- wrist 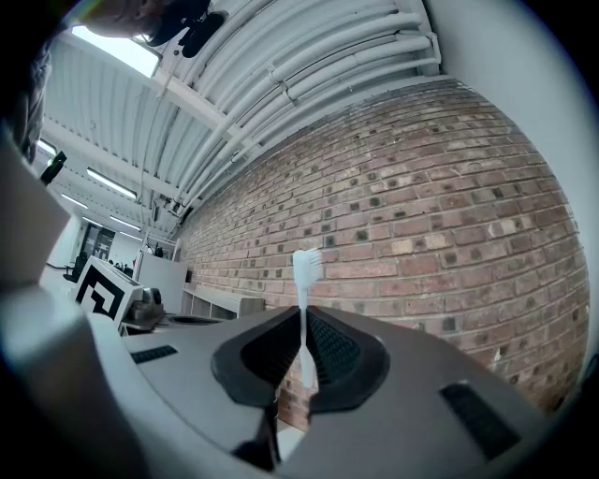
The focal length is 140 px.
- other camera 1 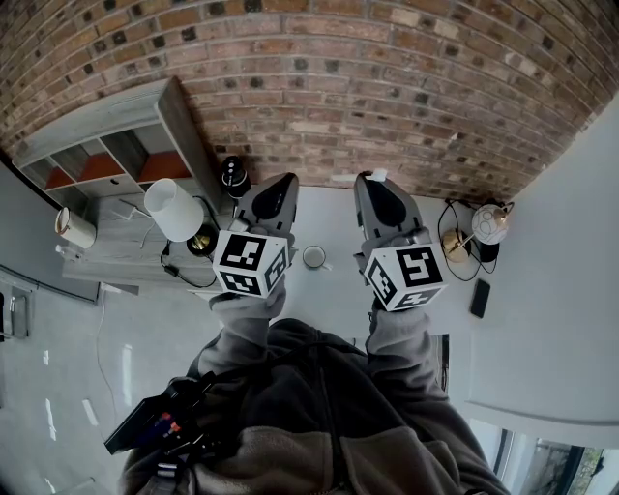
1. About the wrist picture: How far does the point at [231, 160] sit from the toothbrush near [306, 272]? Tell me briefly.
Best guess: 1.519 m.
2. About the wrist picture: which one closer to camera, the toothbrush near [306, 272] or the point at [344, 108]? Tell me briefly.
The toothbrush near [306, 272] is the nearer one.
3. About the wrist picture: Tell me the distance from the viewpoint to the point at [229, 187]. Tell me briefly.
Maybe 1.383 m.
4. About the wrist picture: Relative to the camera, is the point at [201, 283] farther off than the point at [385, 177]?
Yes.
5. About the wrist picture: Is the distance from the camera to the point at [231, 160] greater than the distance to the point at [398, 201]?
Yes.
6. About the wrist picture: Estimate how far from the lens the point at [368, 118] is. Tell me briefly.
It's 0.620 m away.
